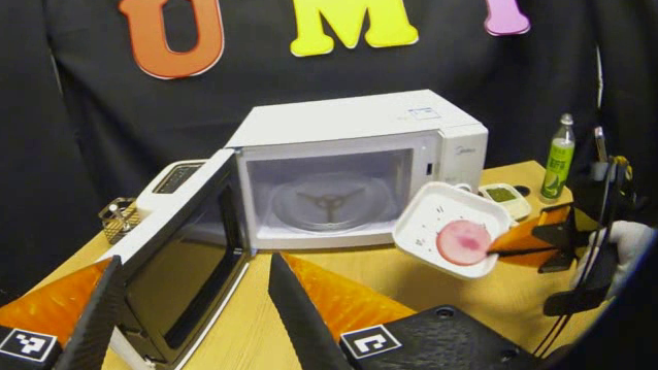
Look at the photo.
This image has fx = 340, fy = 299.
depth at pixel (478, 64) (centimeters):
85.4
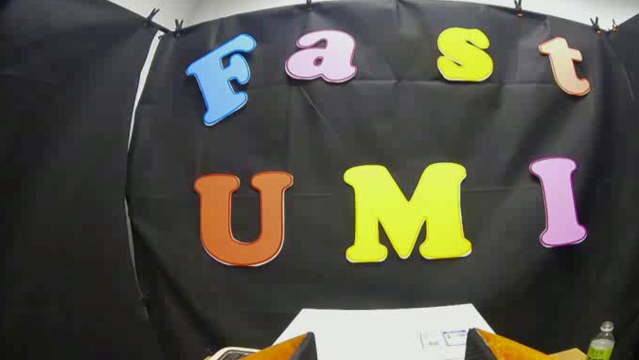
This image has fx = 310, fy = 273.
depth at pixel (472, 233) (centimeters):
75.3
